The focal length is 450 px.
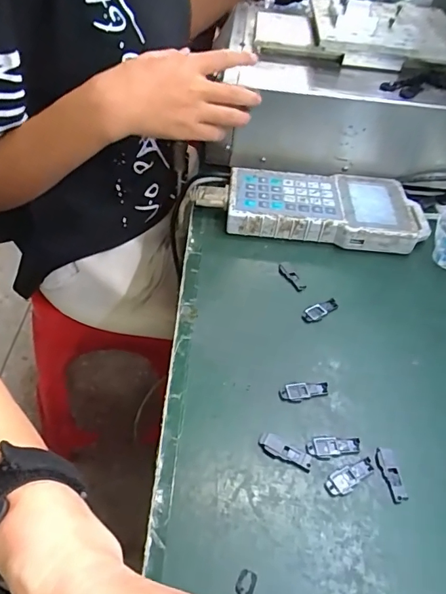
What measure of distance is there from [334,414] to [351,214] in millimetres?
231

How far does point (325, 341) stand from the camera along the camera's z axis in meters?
0.404

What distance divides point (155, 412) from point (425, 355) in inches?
23.83

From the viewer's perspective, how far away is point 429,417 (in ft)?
1.192

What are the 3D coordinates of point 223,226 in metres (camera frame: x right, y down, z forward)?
(0.001, -0.078, 0.499)

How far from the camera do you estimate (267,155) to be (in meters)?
0.548

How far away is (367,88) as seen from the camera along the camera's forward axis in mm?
512

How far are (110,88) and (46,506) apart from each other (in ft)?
1.161

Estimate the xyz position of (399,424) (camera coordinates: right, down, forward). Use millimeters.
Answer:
(138, 100, 356)

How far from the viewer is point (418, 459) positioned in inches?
13.16

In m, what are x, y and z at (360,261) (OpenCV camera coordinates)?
(0.146, -0.038, 0.481)

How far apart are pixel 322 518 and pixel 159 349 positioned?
49.4 cm

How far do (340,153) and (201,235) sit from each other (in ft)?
0.650

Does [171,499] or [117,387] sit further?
[117,387]

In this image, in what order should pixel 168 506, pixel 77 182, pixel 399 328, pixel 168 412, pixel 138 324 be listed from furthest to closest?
1. pixel 138 324
2. pixel 77 182
3. pixel 399 328
4. pixel 168 412
5. pixel 168 506

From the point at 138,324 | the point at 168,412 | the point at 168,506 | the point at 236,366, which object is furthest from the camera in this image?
the point at 138,324

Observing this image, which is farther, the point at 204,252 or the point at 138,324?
the point at 138,324

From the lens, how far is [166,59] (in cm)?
43.5

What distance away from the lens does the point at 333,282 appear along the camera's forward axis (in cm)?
45.1

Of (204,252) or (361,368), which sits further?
(204,252)

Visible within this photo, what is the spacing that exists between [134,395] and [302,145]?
0.783m

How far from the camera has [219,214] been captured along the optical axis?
502 millimetres

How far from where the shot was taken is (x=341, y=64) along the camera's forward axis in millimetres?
544
